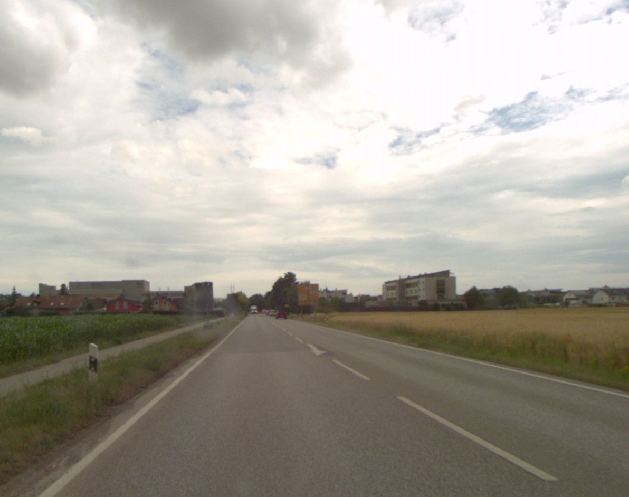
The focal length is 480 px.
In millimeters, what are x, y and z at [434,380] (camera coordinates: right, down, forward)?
(2643, 3005, 10961)

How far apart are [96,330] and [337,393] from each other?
67.6 ft

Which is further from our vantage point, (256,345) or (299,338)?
(299,338)

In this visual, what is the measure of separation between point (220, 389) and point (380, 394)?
10.6 feet

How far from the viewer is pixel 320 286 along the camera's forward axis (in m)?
80.3

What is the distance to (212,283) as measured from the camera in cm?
3291

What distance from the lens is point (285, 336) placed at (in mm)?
28309

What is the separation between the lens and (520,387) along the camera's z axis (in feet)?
34.1

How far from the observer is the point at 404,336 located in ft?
79.9

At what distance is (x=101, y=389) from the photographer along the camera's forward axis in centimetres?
803

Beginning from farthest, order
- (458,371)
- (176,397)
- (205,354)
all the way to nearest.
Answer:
(205,354) > (458,371) > (176,397)

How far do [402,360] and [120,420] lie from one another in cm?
1019

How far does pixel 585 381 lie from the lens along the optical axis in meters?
10.8

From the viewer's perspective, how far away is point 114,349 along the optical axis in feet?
75.5

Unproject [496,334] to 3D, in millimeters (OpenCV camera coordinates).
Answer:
(6239, 3098, 17535)

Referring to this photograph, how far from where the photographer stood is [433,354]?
1774cm

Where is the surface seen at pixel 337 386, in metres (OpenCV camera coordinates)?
(0.45, 2.92, 10.04)

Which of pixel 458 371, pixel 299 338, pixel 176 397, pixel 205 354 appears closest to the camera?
pixel 176 397

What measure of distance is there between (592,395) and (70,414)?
9.37 metres

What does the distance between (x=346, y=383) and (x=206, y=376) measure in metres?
3.67

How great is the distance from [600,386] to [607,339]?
4225 millimetres

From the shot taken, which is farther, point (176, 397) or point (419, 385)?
point (419, 385)

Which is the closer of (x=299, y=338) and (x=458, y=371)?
(x=458, y=371)
